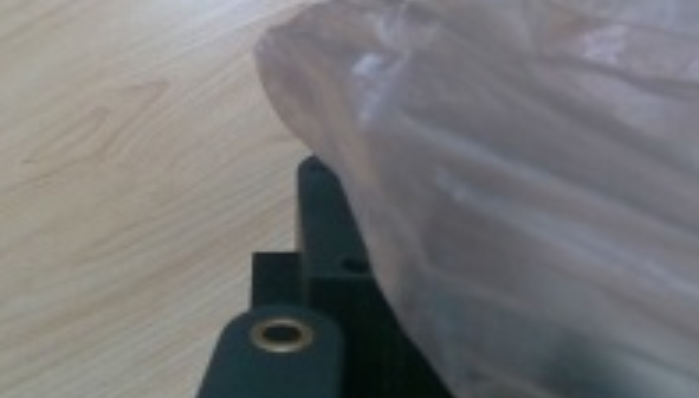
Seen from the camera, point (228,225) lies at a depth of 260 millimeters.
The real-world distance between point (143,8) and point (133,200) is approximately 100 millimeters.
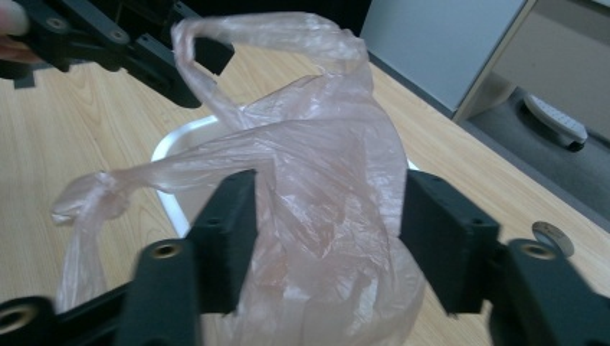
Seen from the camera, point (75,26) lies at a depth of 138 millimeters.
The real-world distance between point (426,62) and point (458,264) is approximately 1784 millimeters.
